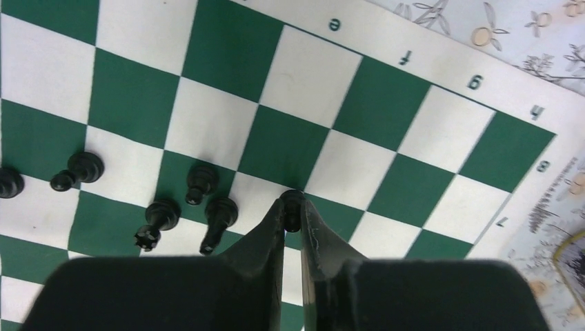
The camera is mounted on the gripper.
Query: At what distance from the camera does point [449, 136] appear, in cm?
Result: 15.1 centimetres
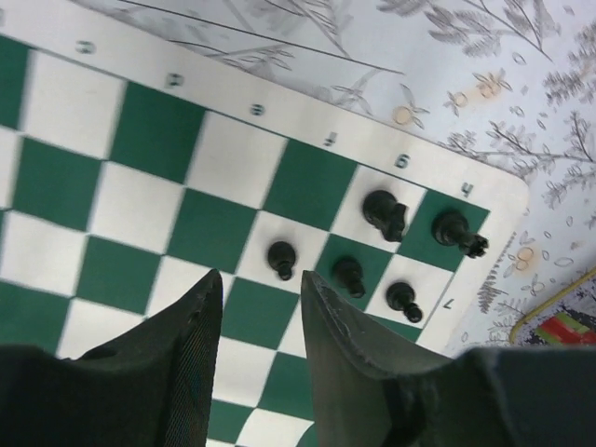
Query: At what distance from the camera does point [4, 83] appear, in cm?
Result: 15.8 centimetres
